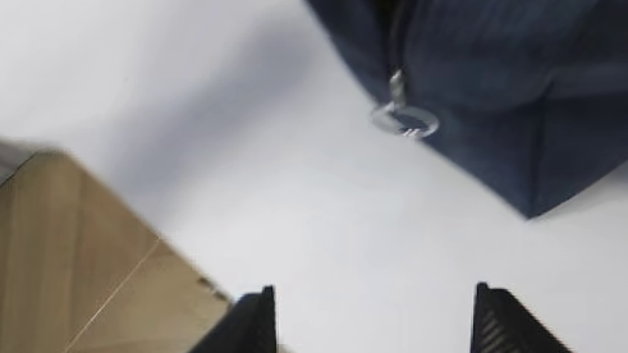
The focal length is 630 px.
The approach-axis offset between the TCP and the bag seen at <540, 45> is 8.1cm.
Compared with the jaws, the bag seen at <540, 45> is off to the right.
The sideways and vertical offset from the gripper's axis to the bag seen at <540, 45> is 5.1cm to the right and 3.8cm up.
